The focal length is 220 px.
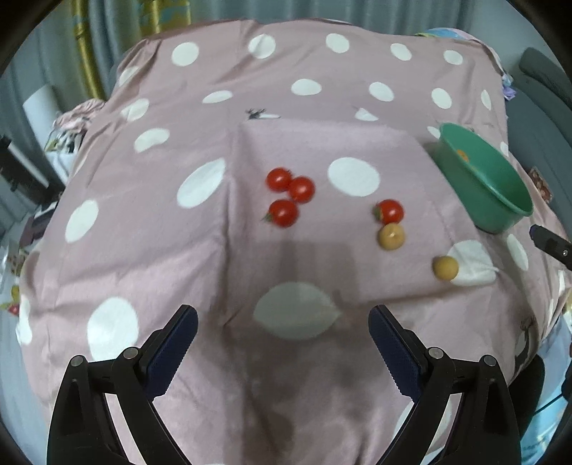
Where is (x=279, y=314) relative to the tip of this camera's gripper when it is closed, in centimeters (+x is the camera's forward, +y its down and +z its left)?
(2.3, 1.6, 0.3)

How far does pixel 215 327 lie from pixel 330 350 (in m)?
0.078

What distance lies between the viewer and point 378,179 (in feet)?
0.843

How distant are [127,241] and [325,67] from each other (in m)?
0.553

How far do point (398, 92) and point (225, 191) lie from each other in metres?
0.542

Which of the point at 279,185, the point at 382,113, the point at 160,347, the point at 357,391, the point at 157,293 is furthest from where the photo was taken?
the point at 382,113

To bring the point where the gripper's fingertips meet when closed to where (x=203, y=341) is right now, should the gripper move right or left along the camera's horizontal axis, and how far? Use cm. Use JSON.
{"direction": "left", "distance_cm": 5.4}

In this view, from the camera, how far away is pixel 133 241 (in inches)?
7.80

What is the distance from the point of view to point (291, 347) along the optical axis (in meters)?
0.133

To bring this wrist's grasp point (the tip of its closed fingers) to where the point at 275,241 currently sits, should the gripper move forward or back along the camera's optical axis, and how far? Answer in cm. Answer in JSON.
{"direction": "forward", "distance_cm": 7.7}

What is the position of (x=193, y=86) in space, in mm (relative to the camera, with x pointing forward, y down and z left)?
(393, -377, 215)

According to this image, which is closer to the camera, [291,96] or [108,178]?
[108,178]

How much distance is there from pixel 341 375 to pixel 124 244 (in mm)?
241

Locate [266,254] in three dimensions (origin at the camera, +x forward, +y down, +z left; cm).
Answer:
(20.0, 0.9, 1.6)

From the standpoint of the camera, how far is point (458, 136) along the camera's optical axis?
26.6cm

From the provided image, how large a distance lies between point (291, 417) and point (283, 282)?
4.34 inches

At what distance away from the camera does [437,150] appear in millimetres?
252

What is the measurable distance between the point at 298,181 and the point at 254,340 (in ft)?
0.525

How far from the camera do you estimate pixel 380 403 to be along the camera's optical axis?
0.370ft

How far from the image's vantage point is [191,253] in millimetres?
170

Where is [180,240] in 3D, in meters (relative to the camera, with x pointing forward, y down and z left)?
(0.191, -0.004, 0.098)

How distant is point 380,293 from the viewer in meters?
0.182

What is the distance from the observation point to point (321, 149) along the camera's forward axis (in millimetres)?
281

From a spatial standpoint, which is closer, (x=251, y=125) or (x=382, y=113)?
(x=251, y=125)

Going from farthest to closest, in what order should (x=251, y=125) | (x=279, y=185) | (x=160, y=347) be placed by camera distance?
(x=251, y=125), (x=279, y=185), (x=160, y=347)

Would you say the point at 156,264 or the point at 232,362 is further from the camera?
the point at 156,264

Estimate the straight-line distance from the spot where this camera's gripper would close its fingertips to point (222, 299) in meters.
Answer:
0.049
